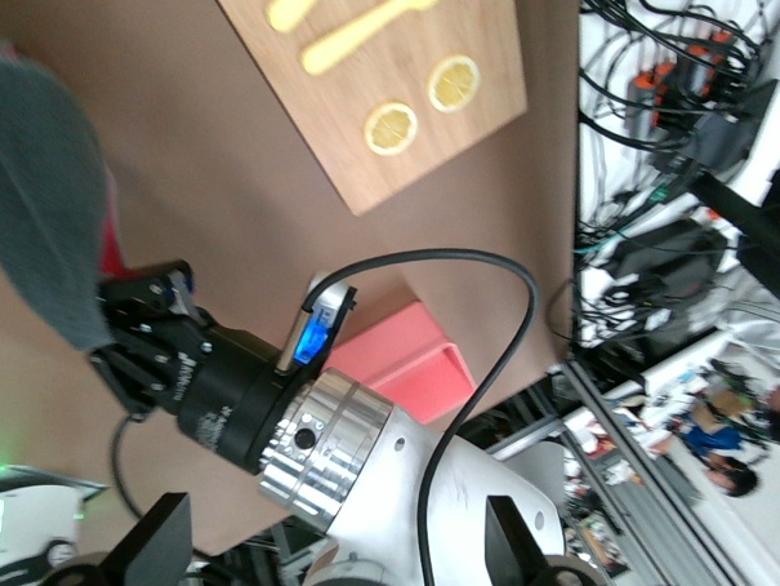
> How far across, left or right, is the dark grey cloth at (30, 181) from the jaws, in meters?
Close to 0.19 m left.
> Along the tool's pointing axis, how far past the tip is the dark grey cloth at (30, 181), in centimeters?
About 14 cm.
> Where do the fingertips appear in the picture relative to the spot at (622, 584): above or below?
In the picture, the fingertips are above the spot at (622, 584).
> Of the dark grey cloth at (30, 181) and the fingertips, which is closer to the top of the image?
The dark grey cloth at (30, 181) is nearer the top of the image than the fingertips.
